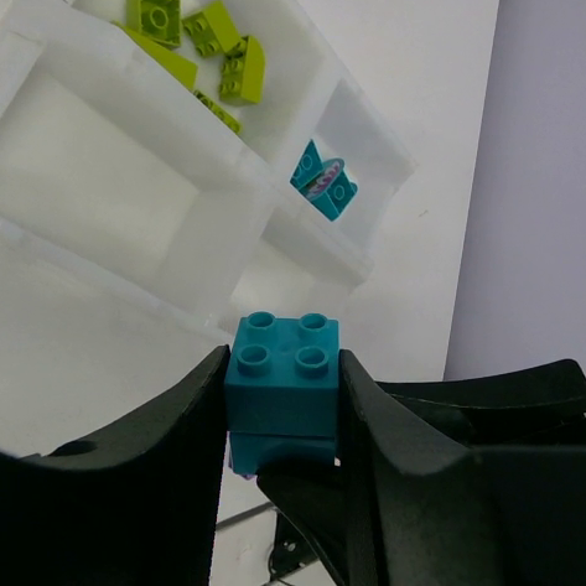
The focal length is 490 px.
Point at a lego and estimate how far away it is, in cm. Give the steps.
Pixel: (212, 30)
Opposite edges: (194, 42), (231, 20)
Apparent span = √((231 − 194)² + (42 − 20)²) = 43 px
Real span ≈ 3.3 cm
Depth = focal length × real span ÷ apparent span = 490 × 3.3 ÷ 43 = 37.6 cm
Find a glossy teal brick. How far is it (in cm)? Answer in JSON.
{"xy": [253, 451], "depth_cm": 14.1}
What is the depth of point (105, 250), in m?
0.356
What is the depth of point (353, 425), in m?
0.093
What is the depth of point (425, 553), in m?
0.053
